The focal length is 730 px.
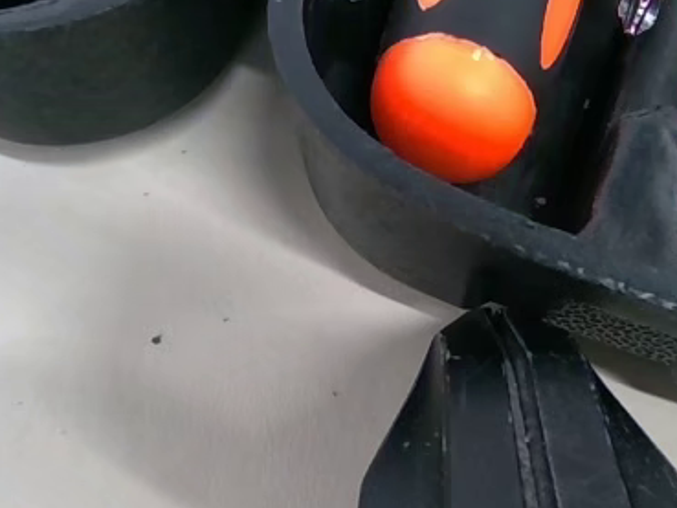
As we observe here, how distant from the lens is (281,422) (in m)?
0.10

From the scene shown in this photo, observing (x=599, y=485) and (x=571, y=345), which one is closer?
(x=599, y=485)

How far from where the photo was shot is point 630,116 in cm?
9.1

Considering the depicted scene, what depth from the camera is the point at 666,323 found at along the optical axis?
72 millimetres

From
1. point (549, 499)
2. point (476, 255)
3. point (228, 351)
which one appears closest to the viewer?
point (549, 499)

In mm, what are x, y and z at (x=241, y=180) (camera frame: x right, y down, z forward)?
(-14, -11, 112)

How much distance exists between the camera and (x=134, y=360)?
0.10m

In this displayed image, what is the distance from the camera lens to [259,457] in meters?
0.09

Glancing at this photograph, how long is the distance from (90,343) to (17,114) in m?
0.03

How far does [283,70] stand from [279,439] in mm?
46

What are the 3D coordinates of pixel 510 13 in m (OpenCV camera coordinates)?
(0.022, -0.030, 0.091)

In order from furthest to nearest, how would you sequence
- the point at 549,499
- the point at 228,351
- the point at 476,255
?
the point at 228,351 → the point at 476,255 → the point at 549,499

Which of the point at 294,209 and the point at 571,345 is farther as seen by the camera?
the point at 294,209

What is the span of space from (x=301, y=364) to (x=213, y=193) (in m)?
0.03

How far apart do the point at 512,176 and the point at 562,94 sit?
18 millimetres

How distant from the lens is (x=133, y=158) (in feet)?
0.37

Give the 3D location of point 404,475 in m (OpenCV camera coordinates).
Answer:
(0.006, 0.021, 0.066)

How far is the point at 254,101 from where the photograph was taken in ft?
0.38

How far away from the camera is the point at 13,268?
0.348 feet

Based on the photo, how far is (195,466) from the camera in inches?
3.68

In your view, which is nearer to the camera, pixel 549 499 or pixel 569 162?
pixel 549 499

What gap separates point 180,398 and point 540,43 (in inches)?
2.58
